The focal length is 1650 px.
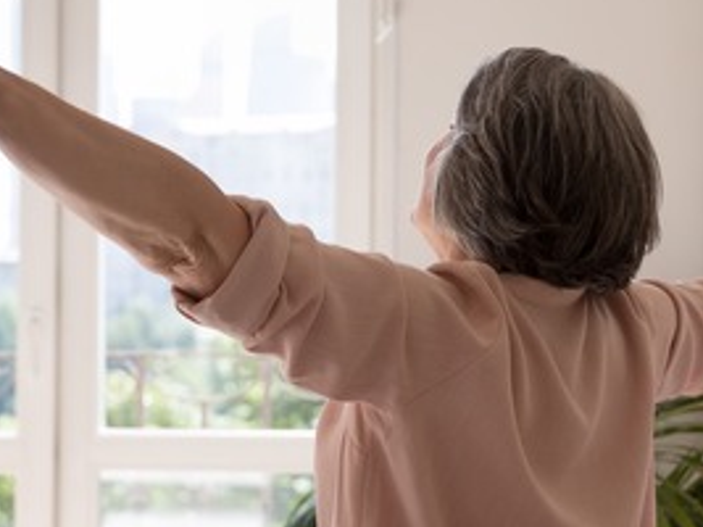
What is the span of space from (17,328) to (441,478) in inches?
94.5

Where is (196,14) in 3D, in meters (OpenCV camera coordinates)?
(-0.35, -0.56, 3.74)

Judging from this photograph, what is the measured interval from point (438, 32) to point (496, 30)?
0.12m

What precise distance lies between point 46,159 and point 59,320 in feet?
8.20

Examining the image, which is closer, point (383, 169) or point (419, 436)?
point (419, 436)

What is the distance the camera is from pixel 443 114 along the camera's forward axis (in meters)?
3.56

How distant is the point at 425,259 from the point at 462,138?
6.61 ft

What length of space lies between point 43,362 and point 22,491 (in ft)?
0.97

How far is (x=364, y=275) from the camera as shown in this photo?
1.34 meters

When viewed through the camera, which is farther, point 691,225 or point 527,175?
point 691,225

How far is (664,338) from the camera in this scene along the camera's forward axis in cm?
167

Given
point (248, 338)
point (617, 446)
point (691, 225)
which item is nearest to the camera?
point (248, 338)

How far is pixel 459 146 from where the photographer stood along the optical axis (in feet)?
5.12

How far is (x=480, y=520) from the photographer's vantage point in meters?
1.46

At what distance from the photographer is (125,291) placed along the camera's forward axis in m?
3.72

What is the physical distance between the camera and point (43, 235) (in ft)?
12.1

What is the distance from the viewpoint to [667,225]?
3.48 metres

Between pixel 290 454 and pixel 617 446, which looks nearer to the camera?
pixel 617 446

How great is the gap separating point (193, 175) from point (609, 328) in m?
0.47

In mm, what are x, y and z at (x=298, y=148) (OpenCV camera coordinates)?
(-119, -253, 3699)

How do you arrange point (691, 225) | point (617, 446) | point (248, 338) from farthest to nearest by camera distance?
point (691, 225)
point (617, 446)
point (248, 338)

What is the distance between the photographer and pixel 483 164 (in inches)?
59.8

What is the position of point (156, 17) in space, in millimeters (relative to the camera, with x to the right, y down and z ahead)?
(-440, -552, 3744)
